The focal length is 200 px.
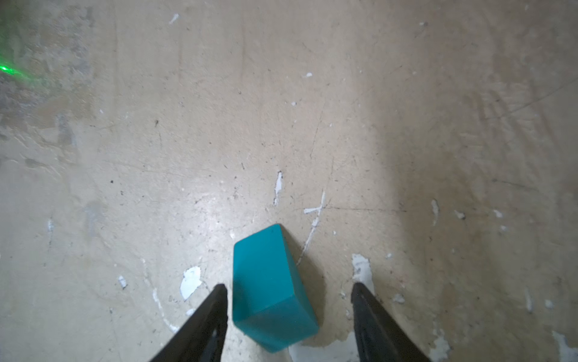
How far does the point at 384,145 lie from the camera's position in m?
0.12

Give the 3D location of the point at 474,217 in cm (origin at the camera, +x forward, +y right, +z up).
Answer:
(11.1, 10.2, -1.9)

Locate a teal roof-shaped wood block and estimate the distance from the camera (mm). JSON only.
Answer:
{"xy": [268, 288], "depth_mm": 90}

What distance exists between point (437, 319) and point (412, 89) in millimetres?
121

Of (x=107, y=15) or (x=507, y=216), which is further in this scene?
(x=107, y=15)

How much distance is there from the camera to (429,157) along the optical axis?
0.12 m

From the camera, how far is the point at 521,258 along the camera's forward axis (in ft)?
0.35

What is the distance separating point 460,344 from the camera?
0.340ft

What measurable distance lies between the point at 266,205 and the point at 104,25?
172 mm

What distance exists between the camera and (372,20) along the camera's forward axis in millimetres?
131

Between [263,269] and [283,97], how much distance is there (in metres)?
0.10

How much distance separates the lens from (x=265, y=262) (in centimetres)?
9.9

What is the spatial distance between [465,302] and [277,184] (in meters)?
0.12

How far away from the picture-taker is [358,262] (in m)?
0.11

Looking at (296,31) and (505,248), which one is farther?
(296,31)

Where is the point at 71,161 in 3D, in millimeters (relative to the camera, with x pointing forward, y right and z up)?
(136, -145, 11)

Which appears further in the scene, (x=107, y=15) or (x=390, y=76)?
(x=107, y=15)

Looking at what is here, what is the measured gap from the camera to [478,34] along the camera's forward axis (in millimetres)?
124
